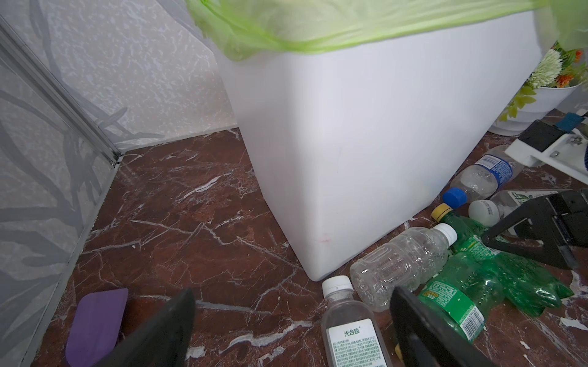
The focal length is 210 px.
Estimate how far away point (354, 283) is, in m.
0.28
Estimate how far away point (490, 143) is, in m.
0.46
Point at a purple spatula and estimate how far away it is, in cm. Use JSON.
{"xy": [101, 307], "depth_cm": 29.5}
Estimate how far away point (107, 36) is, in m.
0.42
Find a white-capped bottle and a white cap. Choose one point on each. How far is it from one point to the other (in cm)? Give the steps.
White-capped bottle: pixel (407, 260), depth ≈ 26.1 cm
White cap: pixel (337, 283), depth ≈ 27.3 cm
Offset across the image ≈ 9.2 cm
Depth offset = 27.3 - 26.1 = 1.2 cm
Distance = √(offset across the image² + depth offset²) = √(9.2² + 1.2²) = 9.3 cm
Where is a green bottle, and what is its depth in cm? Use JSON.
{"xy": [533, 289], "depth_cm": 25.1}
